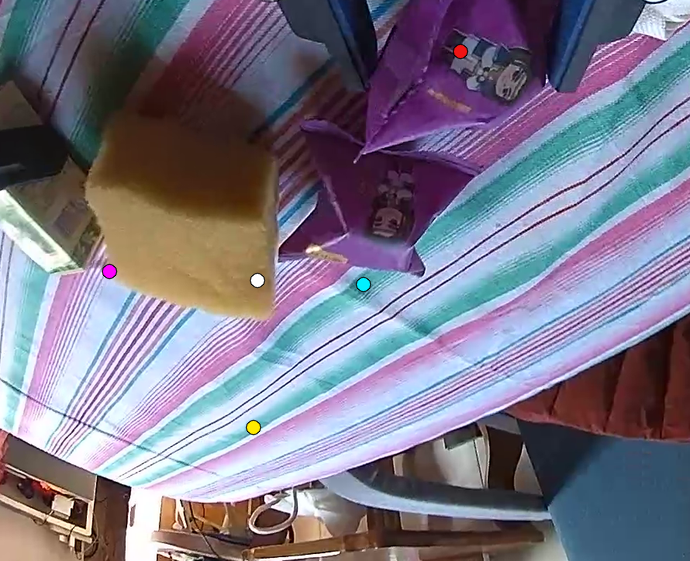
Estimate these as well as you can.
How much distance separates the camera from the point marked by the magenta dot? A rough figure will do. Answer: I'd say 22 centimeters.
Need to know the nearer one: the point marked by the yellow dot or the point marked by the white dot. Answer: The point marked by the white dot, I think.
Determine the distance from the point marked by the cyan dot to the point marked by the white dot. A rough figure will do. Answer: I get 7 centimeters.
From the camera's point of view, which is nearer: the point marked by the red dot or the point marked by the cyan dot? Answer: The point marked by the red dot is the nearer one.
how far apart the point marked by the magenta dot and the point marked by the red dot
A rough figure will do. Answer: It's about 20 centimeters.
